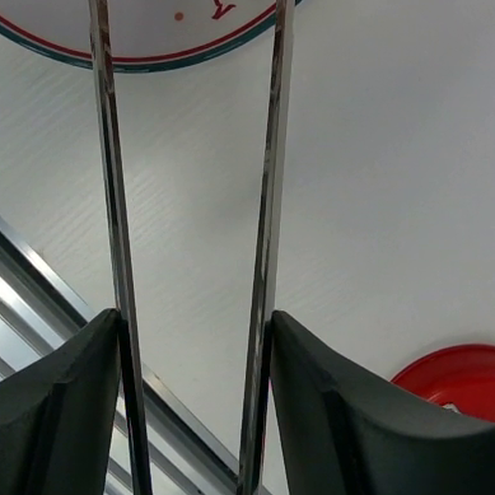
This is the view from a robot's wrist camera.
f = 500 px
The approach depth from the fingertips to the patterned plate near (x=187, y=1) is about 14 cm.
